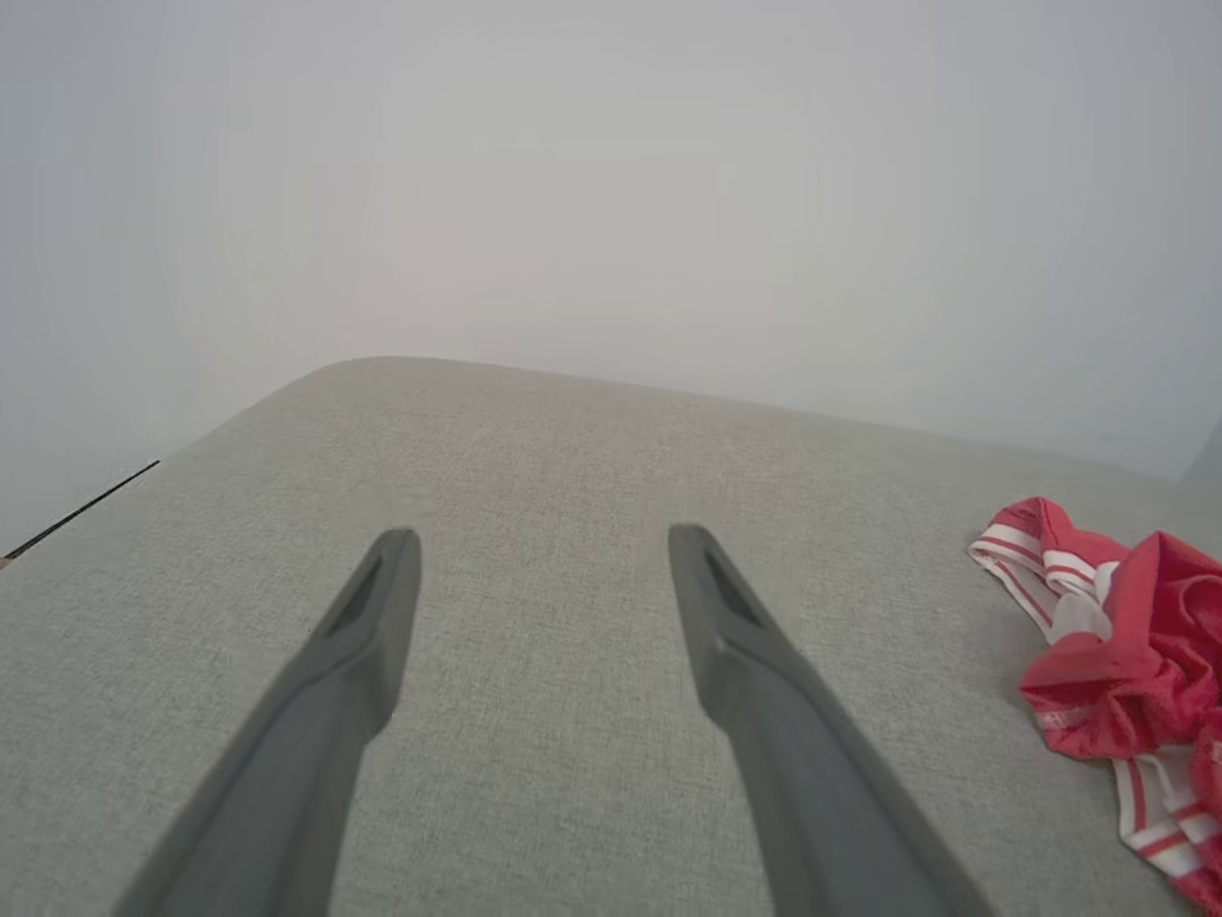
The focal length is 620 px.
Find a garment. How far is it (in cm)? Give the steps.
Location: (1197, 683)
Edges: (1169, 535), (1169, 875)
Span in pixels = 875 − 535 = 340 px
Real span ≈ 11.9 cm
Distance = focal length × real span ÷ span in pixels = 620 × 11.9 ÷ 340 = 21.7 cm
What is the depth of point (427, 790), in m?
0.219
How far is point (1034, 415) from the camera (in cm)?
68.5
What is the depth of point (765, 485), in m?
0.382
